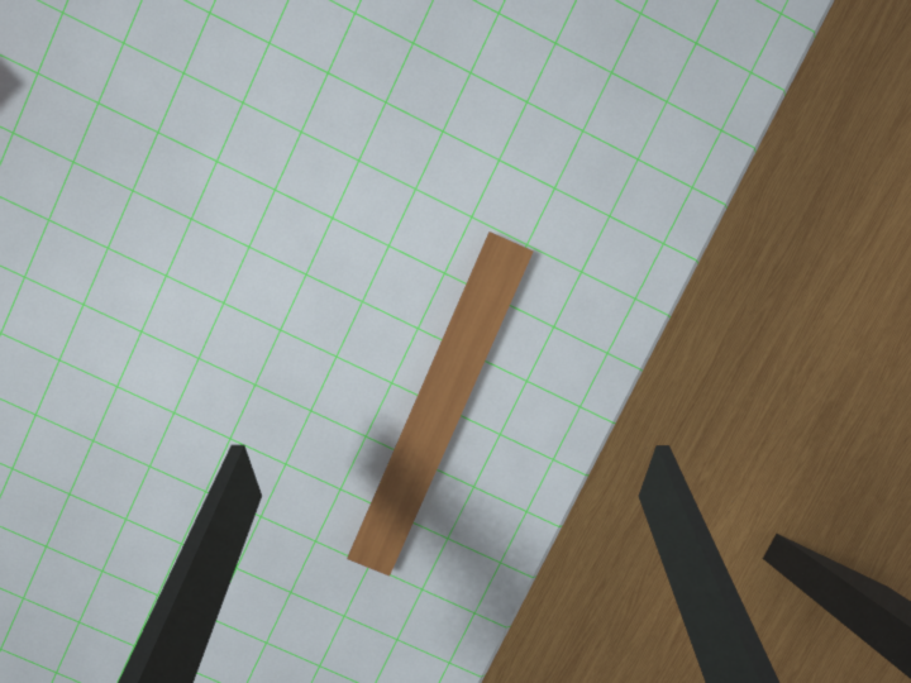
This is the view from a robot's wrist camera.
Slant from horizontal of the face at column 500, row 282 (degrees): 0
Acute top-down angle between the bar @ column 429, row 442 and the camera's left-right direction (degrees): 66
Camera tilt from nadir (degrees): 5
